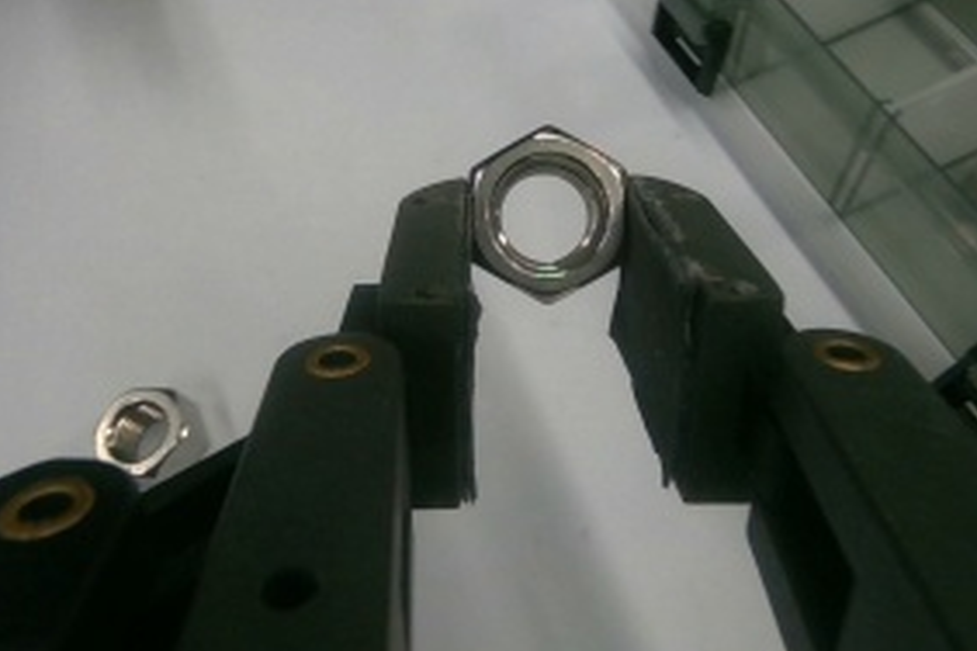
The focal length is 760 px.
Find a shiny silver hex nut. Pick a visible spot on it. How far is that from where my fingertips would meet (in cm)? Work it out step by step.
Where the fingertips would meet: pixel (553, 310), depth ≈ 11.2 cm
Shiny silver hex nut: pixel (549, 154), depth ≈ 10.9 cm
Ahead = object depth − fingertip depth = 10.9 − 11.2 = -0.3 cm
Right of the fingertips ≈ -0.1 cm
Down from the fingertips ≈ -2.3 cm
Distance = √(ahead² + right² + down²) = √((-0.3)² + (-0.1)² + (-2.3)²) = 2.3 cm
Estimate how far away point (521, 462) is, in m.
0.167
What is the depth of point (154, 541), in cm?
6.4
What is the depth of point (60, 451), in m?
0.182
